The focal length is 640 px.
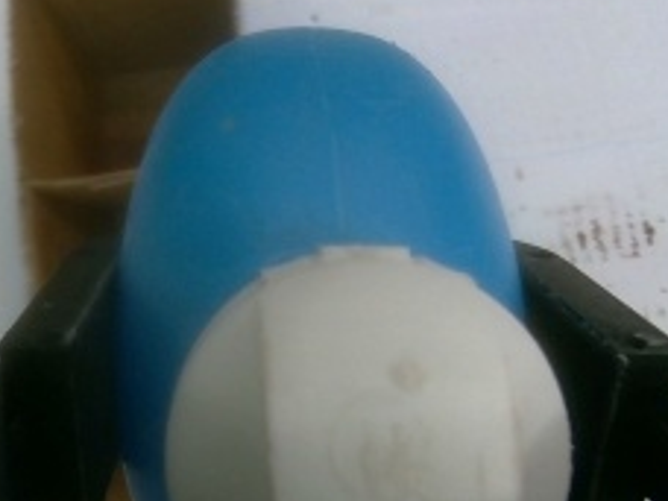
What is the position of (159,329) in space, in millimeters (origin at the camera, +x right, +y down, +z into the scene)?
(-22, 10, 79)

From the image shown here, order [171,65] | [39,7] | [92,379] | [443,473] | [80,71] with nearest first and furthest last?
[443,473] < [92,379] < [39,7] < [80,71] < [171,65]

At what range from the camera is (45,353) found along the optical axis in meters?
0.069

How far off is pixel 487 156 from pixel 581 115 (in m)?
0.069

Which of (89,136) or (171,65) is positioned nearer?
(89,136)

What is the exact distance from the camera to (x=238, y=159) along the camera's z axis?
0.082 metres

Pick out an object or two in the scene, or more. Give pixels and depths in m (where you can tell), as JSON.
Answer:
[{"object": "white cap", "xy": [373, 435]}, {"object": "blue bottle", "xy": [314, 200], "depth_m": 0.077}]

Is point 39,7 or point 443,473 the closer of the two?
point 443,473

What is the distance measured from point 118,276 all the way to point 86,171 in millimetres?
312

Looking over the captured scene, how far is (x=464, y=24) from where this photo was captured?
0.450 meters

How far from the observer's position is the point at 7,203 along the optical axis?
1.362ft

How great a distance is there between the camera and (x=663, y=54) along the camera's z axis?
1.524 feet

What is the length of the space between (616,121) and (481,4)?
121 mm

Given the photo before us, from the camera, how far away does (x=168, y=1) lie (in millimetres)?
322

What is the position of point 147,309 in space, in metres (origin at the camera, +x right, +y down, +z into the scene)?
(-0.024, 0.008, 0.081)

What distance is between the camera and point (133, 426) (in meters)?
0.083

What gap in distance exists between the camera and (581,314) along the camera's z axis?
86 mm

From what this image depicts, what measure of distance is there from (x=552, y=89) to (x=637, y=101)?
5.8 cm
